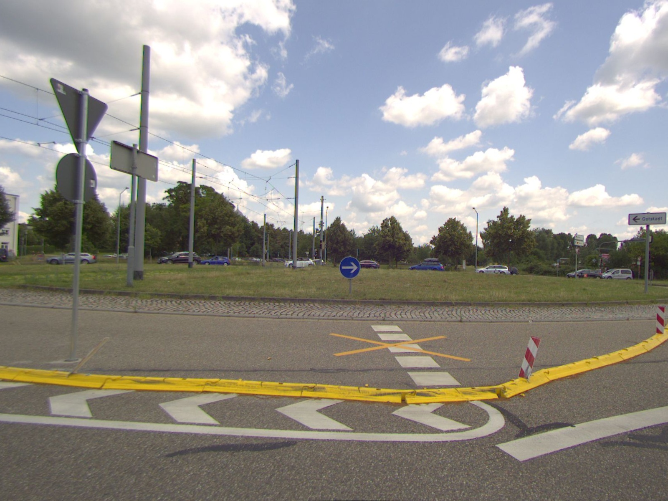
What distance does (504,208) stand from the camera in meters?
64.3

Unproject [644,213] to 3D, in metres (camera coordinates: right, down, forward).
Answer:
(12.56, -1.42, 15.89)

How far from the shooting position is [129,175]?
12.3m

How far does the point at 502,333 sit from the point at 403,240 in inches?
2601

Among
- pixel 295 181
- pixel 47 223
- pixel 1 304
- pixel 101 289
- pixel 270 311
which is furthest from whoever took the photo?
pixel 47 223

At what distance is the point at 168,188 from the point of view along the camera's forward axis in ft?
238

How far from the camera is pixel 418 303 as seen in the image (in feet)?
32.2

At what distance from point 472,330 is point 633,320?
4.38 metres

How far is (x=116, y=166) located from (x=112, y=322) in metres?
6.26

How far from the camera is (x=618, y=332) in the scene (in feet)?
24.0

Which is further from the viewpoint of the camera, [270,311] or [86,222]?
[86,222]

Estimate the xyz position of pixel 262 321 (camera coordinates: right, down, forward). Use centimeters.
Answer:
(-131, 127, 772)

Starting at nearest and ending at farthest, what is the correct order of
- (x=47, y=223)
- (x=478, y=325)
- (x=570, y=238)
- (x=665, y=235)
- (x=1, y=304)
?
(x=478, y=325) < (x=1, y=304) < (x=570, y=238) < (x=47, y=223) < (x=665, y=235)

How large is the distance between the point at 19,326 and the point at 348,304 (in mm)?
5993

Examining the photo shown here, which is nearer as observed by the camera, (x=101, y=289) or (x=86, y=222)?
(x=101, y=289)

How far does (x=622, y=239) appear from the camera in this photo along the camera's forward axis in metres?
66.4

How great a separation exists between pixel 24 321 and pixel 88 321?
3.09 feet

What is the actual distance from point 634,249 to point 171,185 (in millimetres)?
76770

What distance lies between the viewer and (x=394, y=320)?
791cm

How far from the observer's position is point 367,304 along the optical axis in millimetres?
9713

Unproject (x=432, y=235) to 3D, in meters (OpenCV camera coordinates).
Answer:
(17.25, -2.51, 70.62)

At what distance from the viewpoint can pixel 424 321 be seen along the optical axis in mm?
7888

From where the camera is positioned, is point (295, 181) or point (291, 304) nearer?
point (291, 304)
